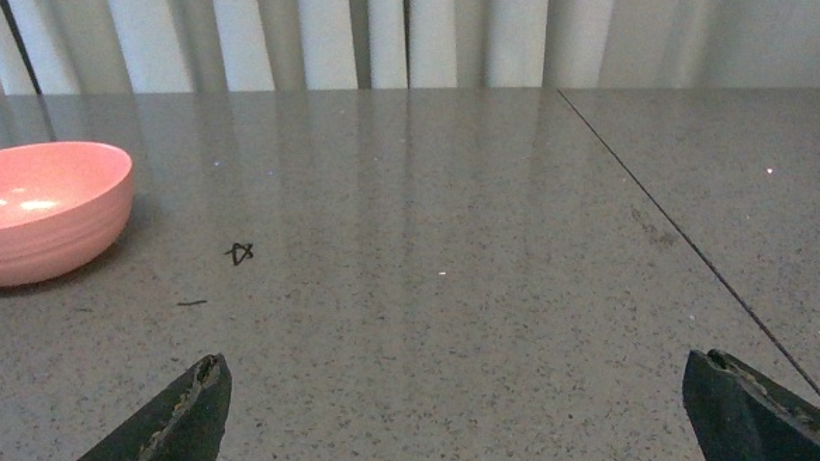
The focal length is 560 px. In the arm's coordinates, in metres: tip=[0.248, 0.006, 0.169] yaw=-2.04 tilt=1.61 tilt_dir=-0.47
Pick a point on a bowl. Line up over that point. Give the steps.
Bowl: at (61, 215)
Where the gripper would land: below the image
Gap right in the image ≈ -0.192 m
Gap up in the image ≈ 0.197 m
Image right, in the arm's axes = (cos(yaw), sin(yaw)) = (cos(-2.04), sin(-2.04)) = (-0.452, -0.892)
Image up, in the arm's axes = (-sin(yaw), cos(yaw)) = (0.892, -0.452)
Move = gap right × image right + gap up × image up = -0.192 × (-0.452, -0.892) + 0.197 × (0.892, -0.452) = (0.263, 0.082) m
Goal = tip + move = (0.248, 0.006) + (0.263, 0.082) = (0.511, 0.088) m
Distance to move = √(0.263² + 0.082²) = 0.275 m
Lined up already (within 0.02 m)? 0.275 ≥ 0.02, so no
